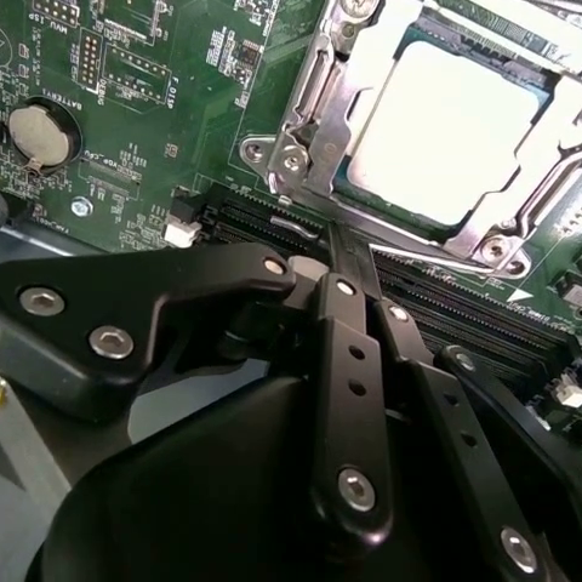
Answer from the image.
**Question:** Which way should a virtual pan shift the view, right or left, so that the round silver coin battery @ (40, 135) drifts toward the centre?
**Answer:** Left.

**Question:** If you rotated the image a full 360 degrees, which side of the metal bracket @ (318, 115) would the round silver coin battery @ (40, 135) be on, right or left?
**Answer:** Left.

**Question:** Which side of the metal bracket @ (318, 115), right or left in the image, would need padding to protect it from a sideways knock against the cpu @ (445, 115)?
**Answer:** Right.

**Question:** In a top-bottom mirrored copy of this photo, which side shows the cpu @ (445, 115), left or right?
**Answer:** Right.

